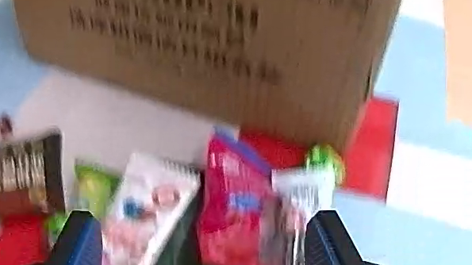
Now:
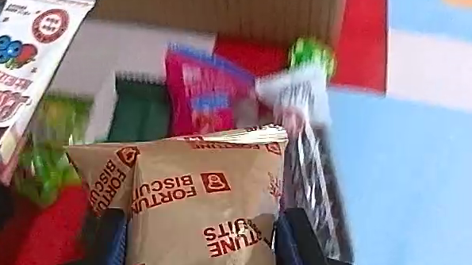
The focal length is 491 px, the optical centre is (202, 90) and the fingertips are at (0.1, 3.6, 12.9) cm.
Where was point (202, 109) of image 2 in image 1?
[238, 208]
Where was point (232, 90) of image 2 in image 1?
[256, 191]
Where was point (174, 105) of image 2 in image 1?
[206, 193]
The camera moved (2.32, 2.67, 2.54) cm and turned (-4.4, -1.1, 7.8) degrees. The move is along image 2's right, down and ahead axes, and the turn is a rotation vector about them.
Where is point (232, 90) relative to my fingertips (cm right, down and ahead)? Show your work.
In image 1: (256, 191)
Lens distortion: small
Without the rotation = (256, 191) rotated by (4.4, 1.1, -7.8) degrees = (275, 144)
Parallax in y = 144 - 90 = 54 px
Pixels from centre = 144 - 90 = 54 px
Depth = (focal length * move down - pixels from centre * move ahead) / parallax = (491 * 2.67 - 54 * 2.54) / 54 = (1310.97 - 137.16) / 54 = 1173.81 / 54 = 21.7 cm
Right of the camera = (x - centre x) * depth / focal length = (232 - 202) * 21.7 / 491 = 1.3 cm
Down from the camera = (y - centre y) * depth / focal length = (90 - 90) * 21.7 / 491 = 0.0 cm
From the fingertips = (right, down, depth) - fingertips = (1.3, 0.0, 21.7) - (0.1, 3.6, 12.9) = (1.2, -3.6, 8.8) cm
Would the fingertips close on that exact spot? no
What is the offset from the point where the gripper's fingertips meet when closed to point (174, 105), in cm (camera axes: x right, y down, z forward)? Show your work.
In image 1: (206, 193)
Lens distortion: small
Without the rotation = (206, 193) rotated by (4.4, 1.1, -7.8) degrees = (227, 152)
Parallax in x = 227 - 174 = 53 px
Pixels from centre = 227 - 202 = 25 px
Depth = (focal length * move right - pixels from centre * move ahead) / parallax = (491 * 2.32 - 25 * 2.54) / 53 = (1139.12 - 63.5) / 53 = 1075.62 / 53 = 20.3 cm
Right of the camera = (x - centre x) * depth / focal length = (174 - 202) * 20.3 / 491 = -1.2 cm
Down from the camera = (y - centre y) * depth / focal length = (105 - 90) * 20.3 / 491 = 0.6 cm
From the fingertips = (right, down, depth) - fingertips = (-1.2, 0.6, 20.3) - (0.1, 3.6, 12.9) = (-1.3, -3.0, 7.4) cm
Would the fingertips close on that exact spot? no
